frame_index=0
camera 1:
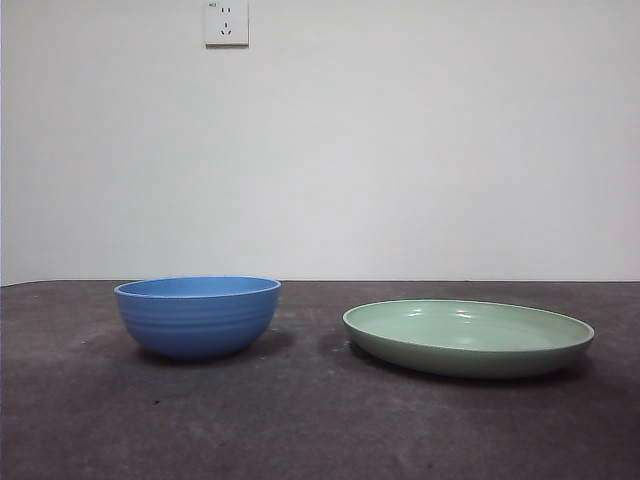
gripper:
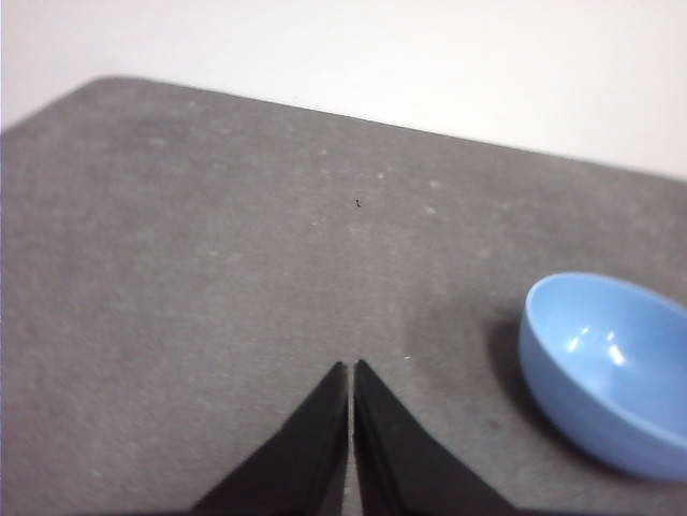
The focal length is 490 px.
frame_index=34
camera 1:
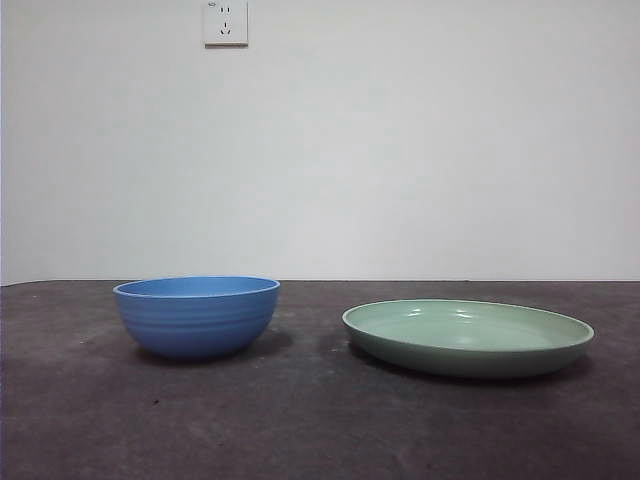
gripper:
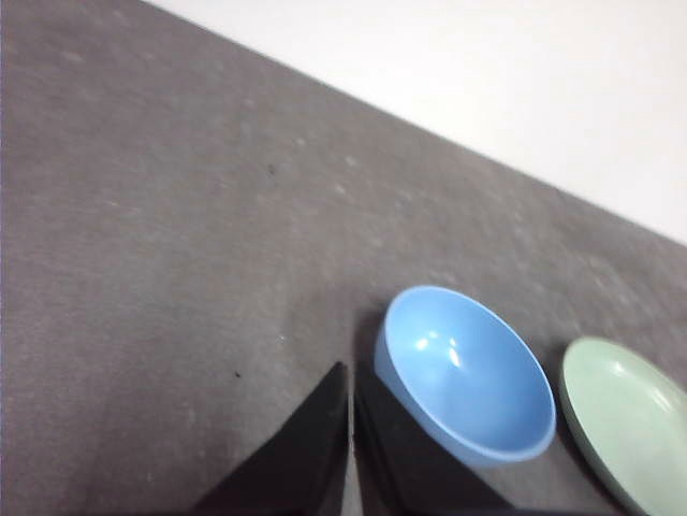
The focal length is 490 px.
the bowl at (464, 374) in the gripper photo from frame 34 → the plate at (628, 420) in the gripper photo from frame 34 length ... 200mm
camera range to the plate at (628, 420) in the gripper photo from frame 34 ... 463mm
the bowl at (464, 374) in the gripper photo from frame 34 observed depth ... 384mm
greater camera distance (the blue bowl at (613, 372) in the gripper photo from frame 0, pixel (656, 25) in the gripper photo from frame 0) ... pixel (656, 25) in the gripper photo from frame 0
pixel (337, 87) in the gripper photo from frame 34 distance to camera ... 705mm
